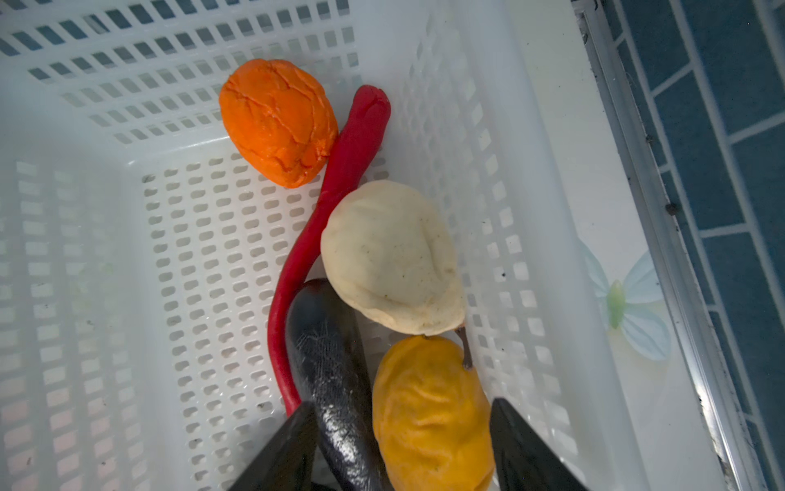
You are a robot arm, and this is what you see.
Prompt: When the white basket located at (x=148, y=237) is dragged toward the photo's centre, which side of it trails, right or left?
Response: left

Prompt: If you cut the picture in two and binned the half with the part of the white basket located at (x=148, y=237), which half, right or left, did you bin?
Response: left

